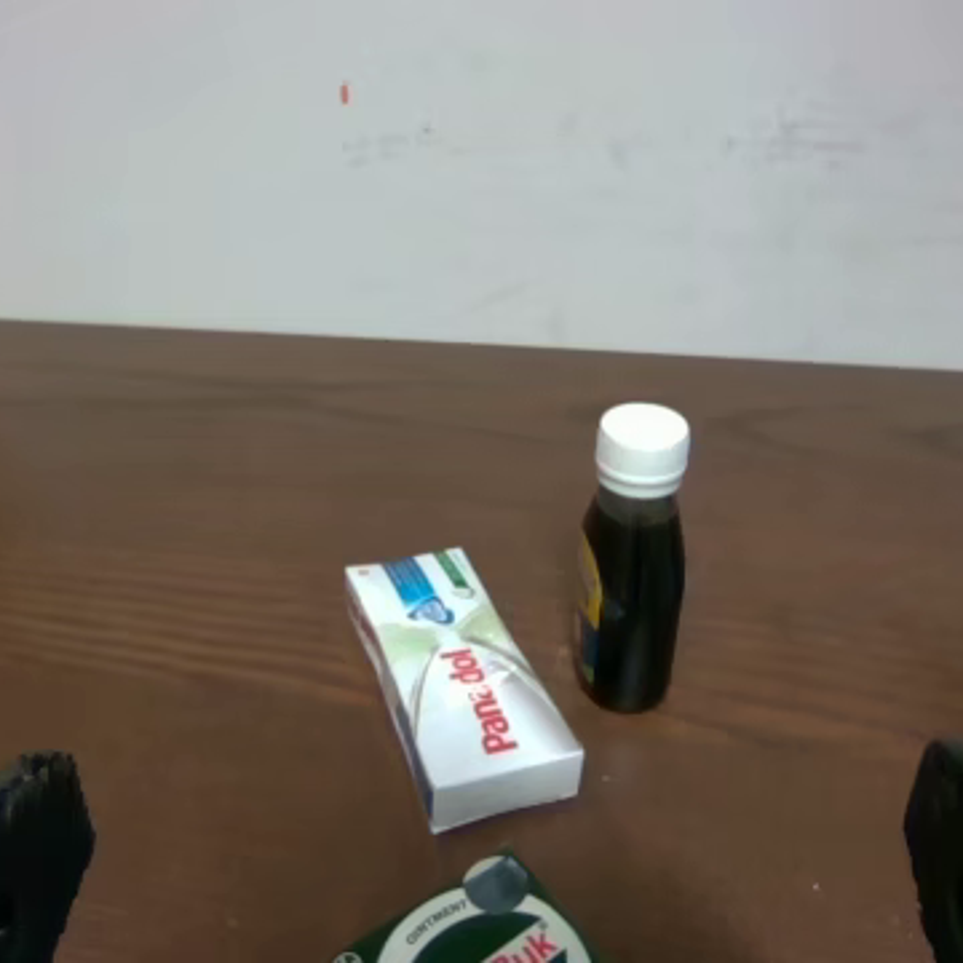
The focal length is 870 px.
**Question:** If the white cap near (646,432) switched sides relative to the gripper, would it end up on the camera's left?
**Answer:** yes

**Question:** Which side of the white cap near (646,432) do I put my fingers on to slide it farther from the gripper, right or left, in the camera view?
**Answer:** left

